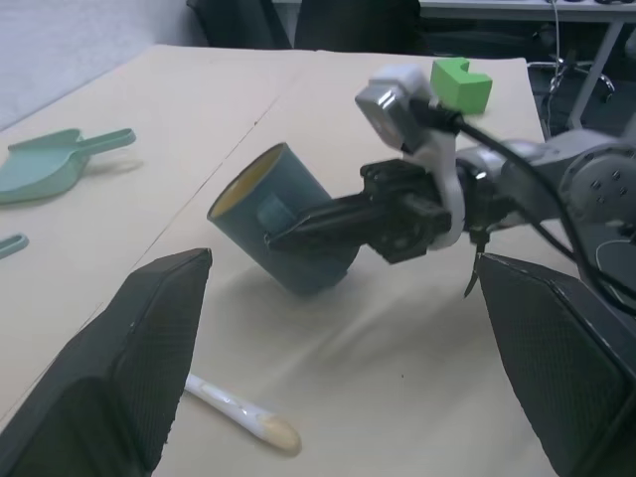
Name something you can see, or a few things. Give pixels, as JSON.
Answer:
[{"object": "mug", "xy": [254, 221]}]

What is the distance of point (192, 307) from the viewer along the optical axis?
8.6cm

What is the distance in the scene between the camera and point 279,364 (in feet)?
0.96

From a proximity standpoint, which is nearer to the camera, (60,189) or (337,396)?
(337,396)

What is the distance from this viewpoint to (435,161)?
243 mm

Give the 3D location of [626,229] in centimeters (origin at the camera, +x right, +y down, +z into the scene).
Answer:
(21.7, -0.7, 27.2)

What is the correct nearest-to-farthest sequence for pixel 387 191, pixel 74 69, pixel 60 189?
pixel 387 191
pixel 60 189
pixel 74 69

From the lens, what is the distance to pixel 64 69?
0.74 m

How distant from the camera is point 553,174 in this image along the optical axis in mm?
252

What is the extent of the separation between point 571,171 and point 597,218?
0.132 ft

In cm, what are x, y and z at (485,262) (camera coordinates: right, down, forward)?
(4.2, 0.6, 9.8)

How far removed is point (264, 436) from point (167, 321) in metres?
0.21

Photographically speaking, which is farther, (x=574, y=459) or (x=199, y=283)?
(x=199, y=283)

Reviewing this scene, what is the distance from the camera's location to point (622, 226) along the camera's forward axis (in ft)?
0.89

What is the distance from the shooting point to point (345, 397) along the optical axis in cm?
27.0

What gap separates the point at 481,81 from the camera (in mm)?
552

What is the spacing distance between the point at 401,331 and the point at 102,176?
0.44m

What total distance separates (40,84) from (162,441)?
851mm
